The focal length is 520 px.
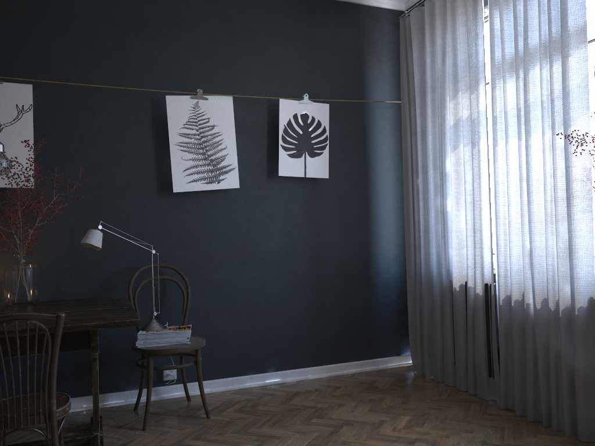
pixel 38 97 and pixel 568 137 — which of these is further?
pixel 38 97

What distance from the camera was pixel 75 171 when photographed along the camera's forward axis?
3356 mm

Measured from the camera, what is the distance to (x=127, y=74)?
3.49 metres

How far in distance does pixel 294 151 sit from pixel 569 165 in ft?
6.10

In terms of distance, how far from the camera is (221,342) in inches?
145

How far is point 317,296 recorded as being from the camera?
397cm

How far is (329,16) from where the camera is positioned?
406 centimetres

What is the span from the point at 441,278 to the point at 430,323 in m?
0.38

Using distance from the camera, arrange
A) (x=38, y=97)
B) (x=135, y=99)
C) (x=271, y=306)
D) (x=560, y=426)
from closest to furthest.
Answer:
(x=560, y=426) < (x=38, y=97) < (x=135, y=99) < (x=271, y=306)

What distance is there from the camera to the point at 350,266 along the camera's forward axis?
13.4 ft

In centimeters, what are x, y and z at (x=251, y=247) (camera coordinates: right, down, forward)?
(-34, 12, 378)

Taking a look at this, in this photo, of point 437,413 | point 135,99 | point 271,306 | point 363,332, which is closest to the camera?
point 437,413

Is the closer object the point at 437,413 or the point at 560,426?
the point at 560,426

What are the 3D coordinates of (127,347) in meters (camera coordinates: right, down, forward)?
(-1.14, 0.78, 3.45)

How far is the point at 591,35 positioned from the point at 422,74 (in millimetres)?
1174

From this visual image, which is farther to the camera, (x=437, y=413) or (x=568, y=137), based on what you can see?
(x=437, y=413)

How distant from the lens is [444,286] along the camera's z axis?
11.9 ft

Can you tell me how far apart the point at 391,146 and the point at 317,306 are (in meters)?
1.45

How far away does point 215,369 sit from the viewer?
3663mm

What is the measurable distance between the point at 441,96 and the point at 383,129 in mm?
691

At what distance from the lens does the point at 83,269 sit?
11.0 feet

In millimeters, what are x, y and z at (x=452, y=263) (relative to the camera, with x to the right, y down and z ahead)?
(1062, 225, 3534)

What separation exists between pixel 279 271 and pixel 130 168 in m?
1.29
